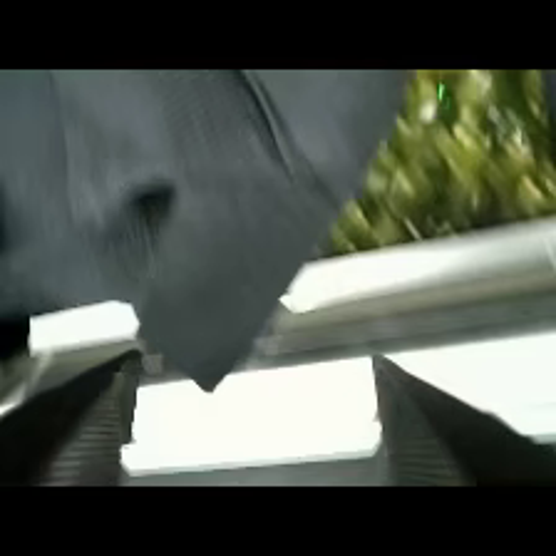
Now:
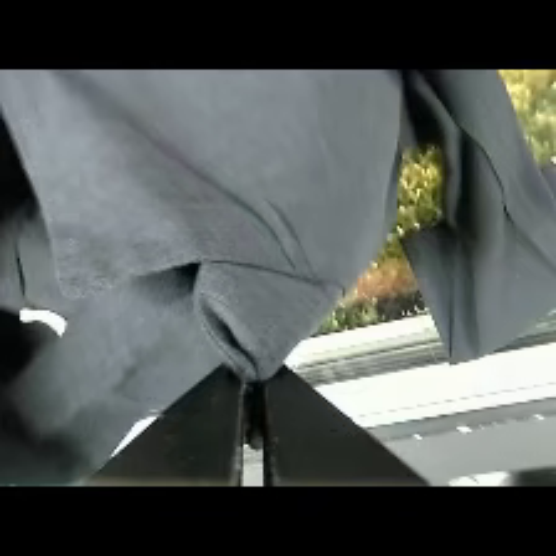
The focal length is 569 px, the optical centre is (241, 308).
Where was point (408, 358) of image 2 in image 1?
out of view
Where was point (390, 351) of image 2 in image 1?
[516, 276]
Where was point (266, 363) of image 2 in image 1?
moved
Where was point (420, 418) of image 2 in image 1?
out of view
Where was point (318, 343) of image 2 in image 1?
[344, 261]
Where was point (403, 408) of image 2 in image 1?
[529, 392]
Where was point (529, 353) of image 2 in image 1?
out of view
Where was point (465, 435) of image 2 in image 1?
out of view
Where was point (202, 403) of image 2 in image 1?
on the gripper
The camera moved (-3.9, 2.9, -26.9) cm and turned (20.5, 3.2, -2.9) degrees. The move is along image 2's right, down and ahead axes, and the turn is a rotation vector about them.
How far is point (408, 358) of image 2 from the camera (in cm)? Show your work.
Match in image 1: out of view, so can't triangulate
Depth ≈ 45.7 cm
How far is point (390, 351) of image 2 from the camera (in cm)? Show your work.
Match in image 1: (516, 276)
Lens distortion: small
Without the rotation = (516, 276) rotated by (-20.5, -3.2, 2.9) degrees = (486, 497)
Shift in y = 497 - 351 = 146 px
Pixels from centre = 497 - 308 = 189 px
Depth = (focal length × move down - pixels from centre × move ahead) / shift = (569 × 2.9 - 189 × (-26.9)) / 146 = (1650.1 - (-5084.1)) / 146 = 6734.2 / 146 = 46.1 cm
